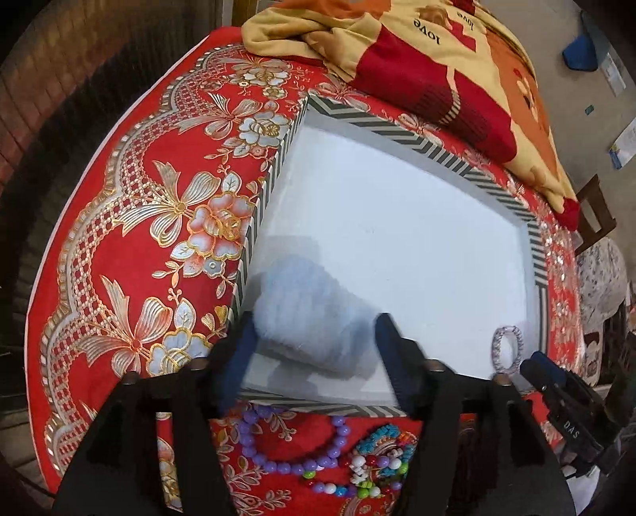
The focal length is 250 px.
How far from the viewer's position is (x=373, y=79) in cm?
22.9

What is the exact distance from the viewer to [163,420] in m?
0.113

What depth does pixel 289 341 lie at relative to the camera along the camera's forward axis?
113 mm

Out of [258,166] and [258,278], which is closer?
[258,278]

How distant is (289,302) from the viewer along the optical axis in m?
0.117

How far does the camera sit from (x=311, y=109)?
186mm

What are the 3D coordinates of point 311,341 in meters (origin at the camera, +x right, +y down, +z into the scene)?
(-0.001, 0.040, 0.117)

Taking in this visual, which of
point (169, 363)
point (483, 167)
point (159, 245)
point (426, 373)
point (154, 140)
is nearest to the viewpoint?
point (426, 373)

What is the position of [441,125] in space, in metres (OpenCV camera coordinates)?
(0.172, -0.183, 0.265)

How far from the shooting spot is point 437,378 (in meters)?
0.067

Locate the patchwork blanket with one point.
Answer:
(457,52)

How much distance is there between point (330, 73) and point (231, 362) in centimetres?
32.9

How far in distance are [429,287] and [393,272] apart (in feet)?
0.123

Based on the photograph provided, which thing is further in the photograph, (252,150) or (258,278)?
(252,150)

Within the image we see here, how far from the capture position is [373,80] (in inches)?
9.10

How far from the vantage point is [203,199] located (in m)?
0.164

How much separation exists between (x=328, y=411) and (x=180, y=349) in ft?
0.321

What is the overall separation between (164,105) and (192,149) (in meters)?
0.085
